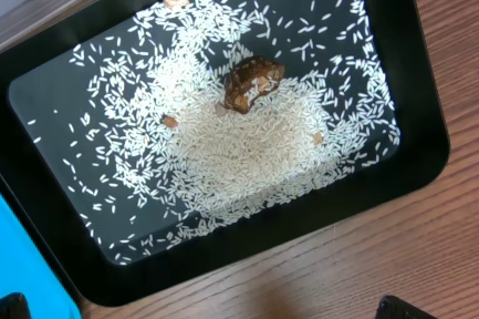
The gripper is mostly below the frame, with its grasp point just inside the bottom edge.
Work out how much the end effector should move sideways and vertically to point at the brown food scrap at (259, 71).
A) 4 cm to the left and 4 cm down
B) 4 cm to the right and 4 cm up
C) 4 cm to the left and 4 cm up
D) 4 cm to the right and 4 cm down

B) 4 cm to the right and 4 cm up

How far are the tips of the gripper jaws from the black tray at (111, 284)?
A) 21 cm
B) 32 cm

A) 21 cm

By how much should the gripper move forward to bring its tips level with the brown food scrap at (259, 71)?
A) 16 cm
B) 27 cm

A) 16 cm

